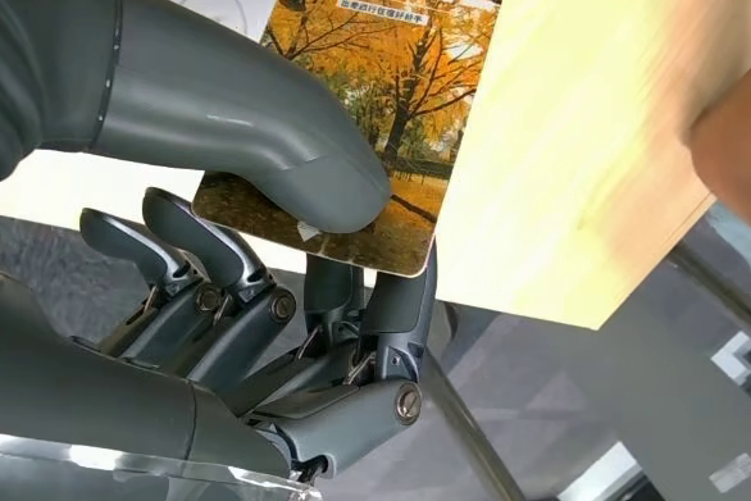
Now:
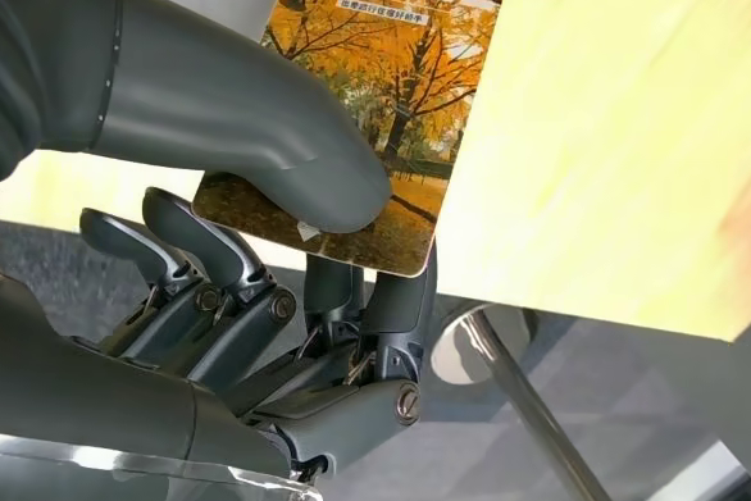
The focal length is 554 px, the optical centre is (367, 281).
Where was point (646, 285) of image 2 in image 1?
[515, 275]
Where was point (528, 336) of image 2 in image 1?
[450, 334]
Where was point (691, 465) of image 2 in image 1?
[600, 459]
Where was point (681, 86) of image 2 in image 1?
[527, 104]
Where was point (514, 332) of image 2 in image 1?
[440, 330]
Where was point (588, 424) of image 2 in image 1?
[506, 421]
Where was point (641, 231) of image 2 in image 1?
[506, 227]
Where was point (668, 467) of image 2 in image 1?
[580, 460]
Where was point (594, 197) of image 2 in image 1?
[460, 196]
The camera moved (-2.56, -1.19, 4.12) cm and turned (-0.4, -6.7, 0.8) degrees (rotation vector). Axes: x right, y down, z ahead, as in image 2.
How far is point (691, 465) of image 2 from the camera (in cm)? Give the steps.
In image 1: (600, 459)
Lens distortion: small
Corrected for the turn = (600, 459) rotated by (0.4, 6.7, -0.8) degrees = (683, 461)
Shift in x = 683 − 691 = -8 px, too small to triangulate
Estimated depth ≈ 293.6 cm
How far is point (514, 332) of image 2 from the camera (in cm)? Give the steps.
In image 1: (440, 330)
Lens distortion: small
Corrected for the turn = (440, 330) rotated by (0.4, 6.7, -0.8) degrees = (508, 326)
Shift in x = 508 − 514 = -6 px, too small to triangulate
Estimated depth ≈ 166.3 cm
